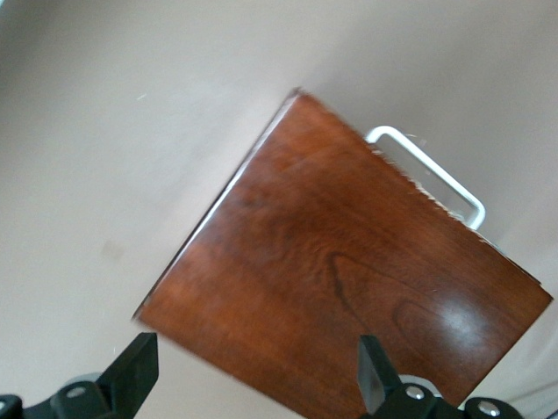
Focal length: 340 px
[request] Which has the larger distance to the camera, the box at (348, 280) or point (29, 203)?
[reply] Point (29, 203), by depth.
[request] Is it more than 1000 millimetres from the camera to point (105, 289)?
[reply] no
[request] From where this photo was taken, how far away is point (271, 329) (mm)?
[reply] Depth: 327 millimetres.
[request] So how far away from us is point (405, 250) in this picture (mm)?
[reply] The depth is 324 millimetres.
[request] Tell me how far into the scene point (336, 89) sits, measured from the camera. (in mm)
[reply] Point (336, 89) sits about 491 millimetres away.
[request] Estimate the camera's range to point (498, 111). (in mm)
[reply] About 516 millimetres from the camera.
[request] Based on this photo, what's the distance between the box at (348, 280) and point (29, 203) (mm)?
[reply] My estimate is 465 millimetres.
